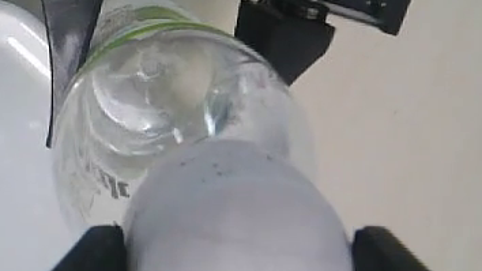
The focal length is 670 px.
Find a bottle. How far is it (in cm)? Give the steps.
Position in the image: (166, 82)
Edges: (54, 126), (274, 72)
Span in the image = sqrt((274 - 54)^2 + (126 - 72)^2) = 227 px
Physical span ≈ 6.3 cm
Distance from the camera = focal length * physical span / span in the image = 670 * 6.3 / 227 = 18.6 cm
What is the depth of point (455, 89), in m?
0.480
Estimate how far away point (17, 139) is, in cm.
31.4
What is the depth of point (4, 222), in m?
0.311
